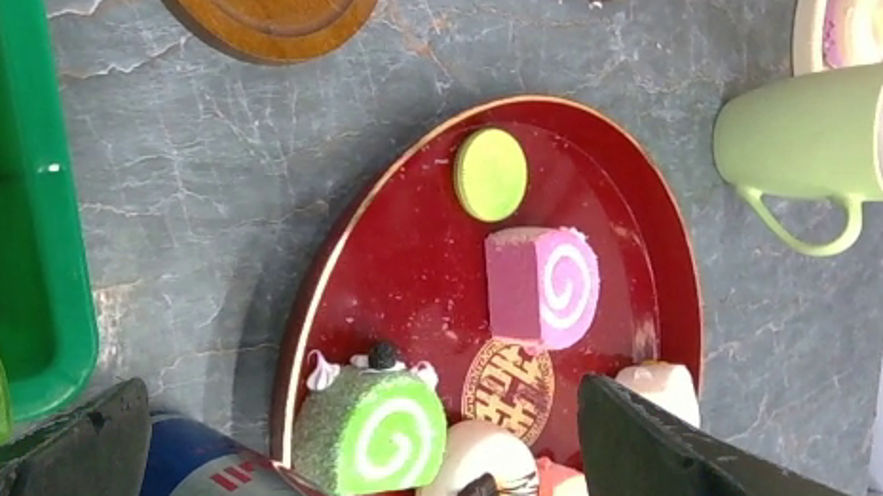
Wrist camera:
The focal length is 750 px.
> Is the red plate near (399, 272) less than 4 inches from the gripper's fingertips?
no
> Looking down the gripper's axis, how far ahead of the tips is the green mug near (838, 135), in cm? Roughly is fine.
That'd be 27 centimeters.
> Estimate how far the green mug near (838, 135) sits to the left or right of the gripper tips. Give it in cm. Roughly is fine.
27 centimeters right, roughly.
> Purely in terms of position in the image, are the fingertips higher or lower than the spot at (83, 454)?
In the image, the fingertips appear higher than the spot at (83, 454).
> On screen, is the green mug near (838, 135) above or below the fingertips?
In the image, the green mug near (838, 135) is above the fingertips.
